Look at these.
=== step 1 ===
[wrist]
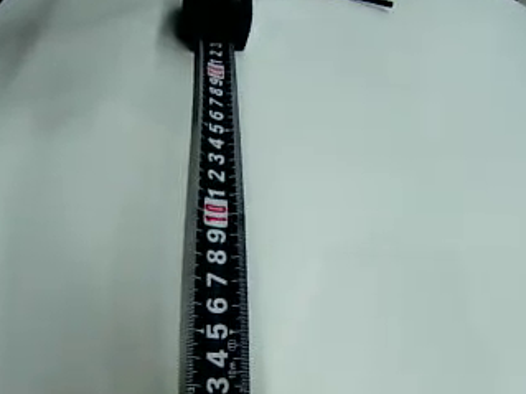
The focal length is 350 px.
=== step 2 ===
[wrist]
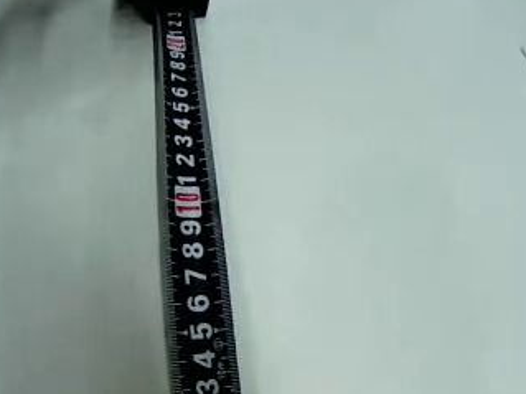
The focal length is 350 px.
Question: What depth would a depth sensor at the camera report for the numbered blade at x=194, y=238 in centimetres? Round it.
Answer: around 12 cm

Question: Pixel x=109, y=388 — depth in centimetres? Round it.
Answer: around 11 cm

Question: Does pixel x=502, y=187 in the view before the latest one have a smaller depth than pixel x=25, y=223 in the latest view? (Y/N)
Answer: N

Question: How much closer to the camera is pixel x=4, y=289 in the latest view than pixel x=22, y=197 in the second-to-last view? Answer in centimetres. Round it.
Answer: 3 cm

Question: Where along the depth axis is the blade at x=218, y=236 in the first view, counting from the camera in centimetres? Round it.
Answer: around 13 cm

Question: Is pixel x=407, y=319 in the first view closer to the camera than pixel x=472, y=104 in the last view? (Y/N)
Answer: Y

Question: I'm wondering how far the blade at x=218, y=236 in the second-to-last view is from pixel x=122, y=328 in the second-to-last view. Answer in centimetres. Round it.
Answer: around 5 cm

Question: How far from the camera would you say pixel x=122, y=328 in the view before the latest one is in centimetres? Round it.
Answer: around 12 cm

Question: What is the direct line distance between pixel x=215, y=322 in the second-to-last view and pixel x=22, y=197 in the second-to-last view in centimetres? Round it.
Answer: around 13 cm

